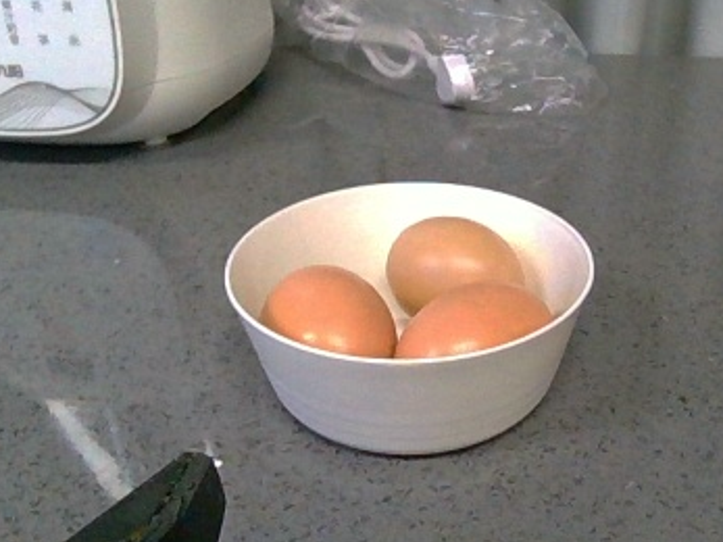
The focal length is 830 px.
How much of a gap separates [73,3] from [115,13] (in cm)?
1.9

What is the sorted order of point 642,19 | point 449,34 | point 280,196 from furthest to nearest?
point 642,19, point 449,34, point 280,196

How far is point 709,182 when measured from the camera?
0.43 m

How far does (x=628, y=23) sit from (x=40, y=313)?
0.51 meters

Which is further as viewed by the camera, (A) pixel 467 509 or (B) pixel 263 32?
(B) pixel 263 32

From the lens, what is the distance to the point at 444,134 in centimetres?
50.7

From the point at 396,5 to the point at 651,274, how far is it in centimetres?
32.4

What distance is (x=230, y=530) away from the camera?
23.5 centimetres

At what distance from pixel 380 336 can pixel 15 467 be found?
117 millimetres

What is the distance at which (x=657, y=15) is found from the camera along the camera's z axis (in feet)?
2.18

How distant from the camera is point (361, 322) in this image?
25.3 centimetres

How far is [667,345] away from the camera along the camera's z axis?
29.7 cm

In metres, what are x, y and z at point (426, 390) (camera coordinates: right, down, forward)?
(0.018, 0.033, 0.226)

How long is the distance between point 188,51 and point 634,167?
25.0 cm

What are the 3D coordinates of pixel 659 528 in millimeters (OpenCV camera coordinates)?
(83, 72, 220)

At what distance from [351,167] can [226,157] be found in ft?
0.24

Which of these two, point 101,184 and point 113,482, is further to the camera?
point 101,184

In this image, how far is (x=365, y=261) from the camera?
1.042 ft

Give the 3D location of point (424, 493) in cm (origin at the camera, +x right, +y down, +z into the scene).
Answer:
(1.9, 6.5, 24.1)

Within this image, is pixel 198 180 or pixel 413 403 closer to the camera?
pixel 413 403

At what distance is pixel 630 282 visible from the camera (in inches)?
13.36

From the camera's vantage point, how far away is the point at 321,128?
0.52 metres

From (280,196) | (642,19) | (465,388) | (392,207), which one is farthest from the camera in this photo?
(642,19)
